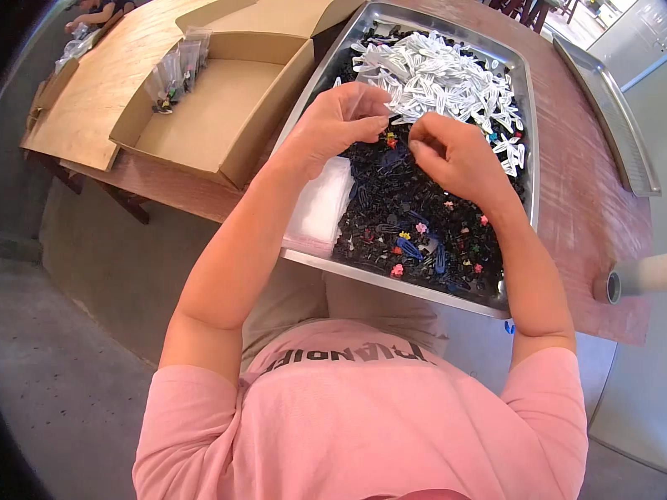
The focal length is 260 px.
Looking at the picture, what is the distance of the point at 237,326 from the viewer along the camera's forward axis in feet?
0.911

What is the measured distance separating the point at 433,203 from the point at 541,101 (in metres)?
0.426

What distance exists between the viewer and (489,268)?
322 millimetres

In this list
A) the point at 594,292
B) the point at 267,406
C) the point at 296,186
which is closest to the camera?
the point at 267,406

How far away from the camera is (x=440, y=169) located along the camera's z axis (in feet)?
0.778

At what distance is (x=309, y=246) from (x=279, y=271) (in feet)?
0.725

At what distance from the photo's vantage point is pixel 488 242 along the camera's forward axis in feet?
1.033

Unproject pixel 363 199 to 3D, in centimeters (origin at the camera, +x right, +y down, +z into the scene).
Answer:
(4.0, -6.8, 33.8)

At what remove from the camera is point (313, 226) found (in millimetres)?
331

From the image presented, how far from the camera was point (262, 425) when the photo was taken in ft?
0.585

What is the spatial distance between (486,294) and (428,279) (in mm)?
96

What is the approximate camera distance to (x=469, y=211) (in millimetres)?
319

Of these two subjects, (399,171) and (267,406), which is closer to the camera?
(267,406)

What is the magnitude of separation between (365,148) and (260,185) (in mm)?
174

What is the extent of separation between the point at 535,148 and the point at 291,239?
41.8 centimetres

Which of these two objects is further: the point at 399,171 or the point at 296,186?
the point at 399,171

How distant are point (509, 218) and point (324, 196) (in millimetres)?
229

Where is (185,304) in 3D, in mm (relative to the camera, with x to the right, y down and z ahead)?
(-170, 60, 252)

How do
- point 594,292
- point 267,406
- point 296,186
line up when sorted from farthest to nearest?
point 594,292
point 296,186
point 267,406

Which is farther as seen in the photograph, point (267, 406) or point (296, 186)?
point (296, 186)

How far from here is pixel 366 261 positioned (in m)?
0.331

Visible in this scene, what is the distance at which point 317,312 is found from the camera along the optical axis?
0.516m

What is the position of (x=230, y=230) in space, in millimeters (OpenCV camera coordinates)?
(-104, -20, 244)
